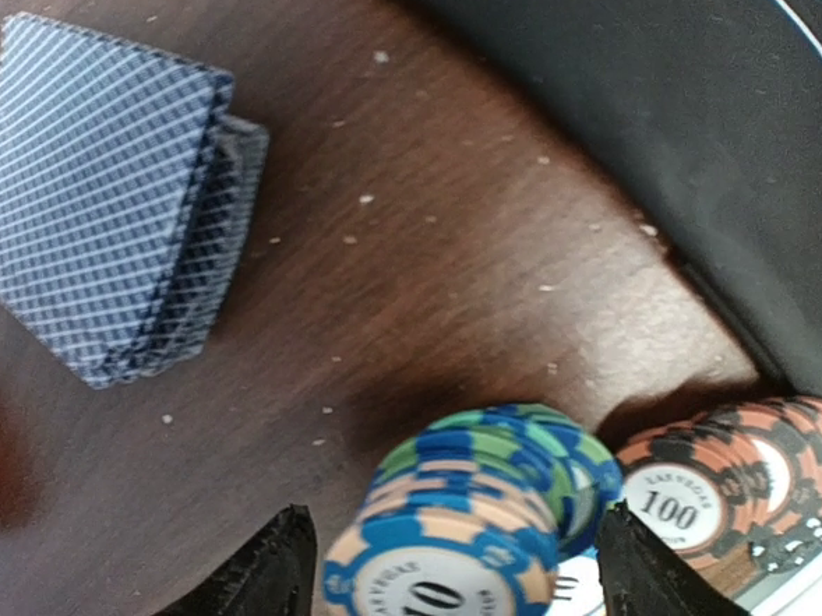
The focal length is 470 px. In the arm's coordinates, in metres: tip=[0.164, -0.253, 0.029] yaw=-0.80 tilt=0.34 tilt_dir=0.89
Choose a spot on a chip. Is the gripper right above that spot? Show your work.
Chip: at (420, 560)
Going straight down, the gripper lands at: (455, 534)
Gap right in the image ~ -0.004 m
Gap up in the image ~ 0.011 m, ignoring height (the point only appears below the landing spot because of the viewpoint)
Image right, in the arm's axes = (cos(yaw), sin(yaw)) = (cos(-0.80), sin(-0.80)) = (0.697, -0.717)
Image up, in the arm's axes = (-sin(yaw), cos(yaw)) = (0.717, 0.697)
Move = gap right * image right + gap up * image up = -0.004 * (0.697, -0.717) + 0.011 * (0.717, 0.697) = (0.005, 0.011) m
New position = tip + move = (0.164, -0.253) + (0.005, 0.011) = (0.169, -0.242) m
Length of the move = sqrt(0.005**2 + 0.011**2) = 0.012 m
Lined up (within 0.02 m)? 0.012 < 0.02, so yes
